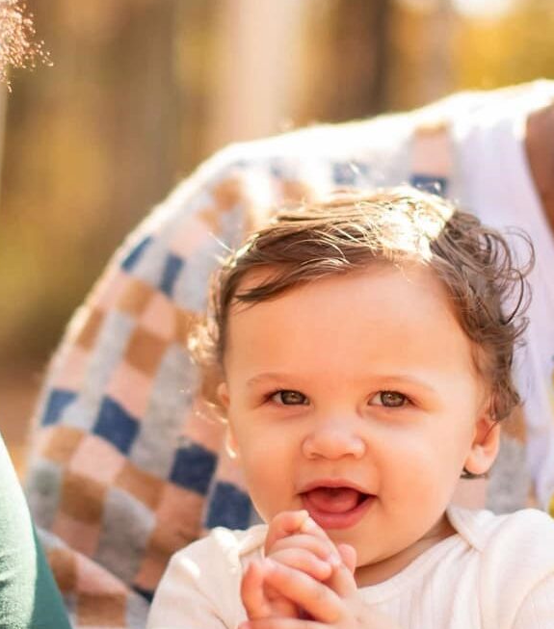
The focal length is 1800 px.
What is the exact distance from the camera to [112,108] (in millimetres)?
19647

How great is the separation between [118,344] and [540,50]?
16711mm

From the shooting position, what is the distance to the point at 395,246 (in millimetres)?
2014

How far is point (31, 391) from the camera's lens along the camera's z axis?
17247 mm

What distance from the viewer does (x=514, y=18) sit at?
18.5 metres

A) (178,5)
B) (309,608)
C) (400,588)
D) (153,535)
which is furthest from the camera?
(178,5)

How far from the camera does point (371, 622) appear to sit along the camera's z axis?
1.70 m

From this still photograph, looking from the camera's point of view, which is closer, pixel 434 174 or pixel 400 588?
pixel 400 588

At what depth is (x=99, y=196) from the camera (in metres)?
19.9

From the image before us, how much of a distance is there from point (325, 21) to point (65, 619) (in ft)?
42.8

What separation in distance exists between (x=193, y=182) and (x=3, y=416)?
12.7 metres

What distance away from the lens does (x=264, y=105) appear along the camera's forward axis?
24.9 ft

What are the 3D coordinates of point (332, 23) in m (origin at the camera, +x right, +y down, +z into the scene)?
(0.41, -2.12, 13.27)

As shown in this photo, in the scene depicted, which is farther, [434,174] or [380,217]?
[434,174]

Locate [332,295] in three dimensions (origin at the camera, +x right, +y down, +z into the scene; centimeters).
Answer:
(6, -2, 197)

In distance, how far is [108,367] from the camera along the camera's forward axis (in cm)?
272

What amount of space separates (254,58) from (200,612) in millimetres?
5734

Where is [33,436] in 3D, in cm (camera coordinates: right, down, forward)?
(-38, 19, 278)

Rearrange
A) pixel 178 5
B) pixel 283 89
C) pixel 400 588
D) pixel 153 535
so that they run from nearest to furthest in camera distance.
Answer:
pixel 400 588 < pixel 153 535 < pixel 283 89 < pixel 178 5

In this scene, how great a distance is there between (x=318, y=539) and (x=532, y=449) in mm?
932

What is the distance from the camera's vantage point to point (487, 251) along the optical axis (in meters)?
2.19

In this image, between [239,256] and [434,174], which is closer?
[239,256]

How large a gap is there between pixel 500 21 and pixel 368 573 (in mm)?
17189
